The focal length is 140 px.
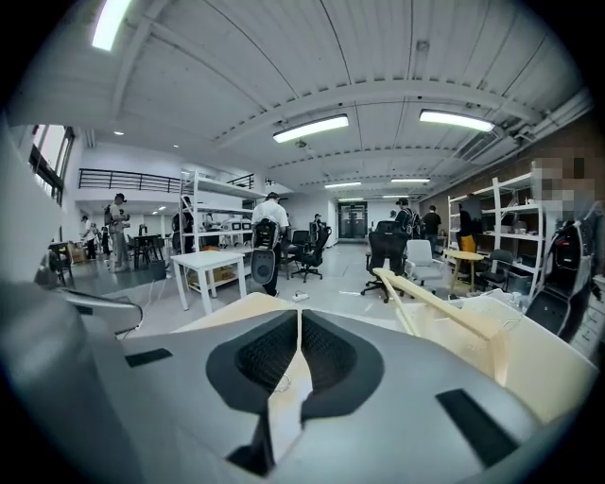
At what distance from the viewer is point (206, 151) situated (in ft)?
8.225

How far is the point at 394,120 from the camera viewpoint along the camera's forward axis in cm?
177.3

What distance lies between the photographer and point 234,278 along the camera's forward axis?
7.998 ft

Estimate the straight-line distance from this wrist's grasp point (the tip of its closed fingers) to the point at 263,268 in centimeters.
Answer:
183.8

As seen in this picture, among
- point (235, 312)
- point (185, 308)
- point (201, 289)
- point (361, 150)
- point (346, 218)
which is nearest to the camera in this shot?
point (235, 312)

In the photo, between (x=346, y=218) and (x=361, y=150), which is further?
(x=346, y=218)

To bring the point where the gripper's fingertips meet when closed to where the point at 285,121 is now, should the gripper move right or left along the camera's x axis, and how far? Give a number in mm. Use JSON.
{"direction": "left", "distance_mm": 235}

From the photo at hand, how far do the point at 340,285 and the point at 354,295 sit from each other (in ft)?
1.340

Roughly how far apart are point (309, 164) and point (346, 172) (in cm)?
140.4

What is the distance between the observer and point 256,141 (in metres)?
2.641

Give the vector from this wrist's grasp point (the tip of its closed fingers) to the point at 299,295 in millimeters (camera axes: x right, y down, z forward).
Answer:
(-18, 801, 2000)

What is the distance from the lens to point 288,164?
3.898 m

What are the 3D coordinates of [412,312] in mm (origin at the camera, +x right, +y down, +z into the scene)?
(208, 136, 210)

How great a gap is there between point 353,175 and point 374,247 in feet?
12.117

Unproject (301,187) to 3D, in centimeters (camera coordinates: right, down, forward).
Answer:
(1.0, -211.1, 559.4)

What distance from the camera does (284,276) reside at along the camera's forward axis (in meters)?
3.063

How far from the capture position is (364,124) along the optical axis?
2.042 m

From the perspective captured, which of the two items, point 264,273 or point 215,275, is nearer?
point 264,273

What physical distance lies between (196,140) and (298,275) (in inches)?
141.08

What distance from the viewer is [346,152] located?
10.407 feet

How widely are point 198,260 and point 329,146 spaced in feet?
11.092

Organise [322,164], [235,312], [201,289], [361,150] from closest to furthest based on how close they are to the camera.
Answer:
[235,312], [201,289], [361,150], [322,164]

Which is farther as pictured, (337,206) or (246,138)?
(337,206)

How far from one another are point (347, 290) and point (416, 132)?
3.312m

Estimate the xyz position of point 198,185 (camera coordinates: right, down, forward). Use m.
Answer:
(-1.747, -0.928, 2.070)

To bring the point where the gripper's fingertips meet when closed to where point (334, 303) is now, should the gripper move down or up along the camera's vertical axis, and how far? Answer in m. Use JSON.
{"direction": "down", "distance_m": 0.862}

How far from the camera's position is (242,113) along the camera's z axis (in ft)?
5.852
